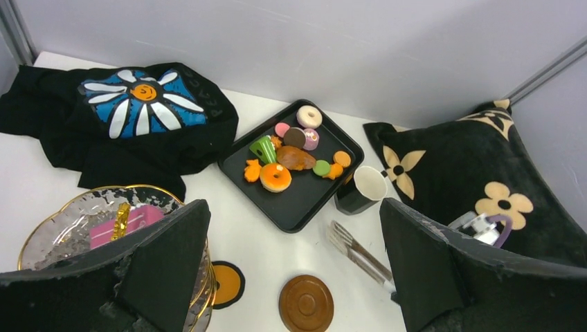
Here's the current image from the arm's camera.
Operator: Does the stand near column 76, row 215 lie closer than 40 centimetres to the tips of the claw? True or false?
Robot: True
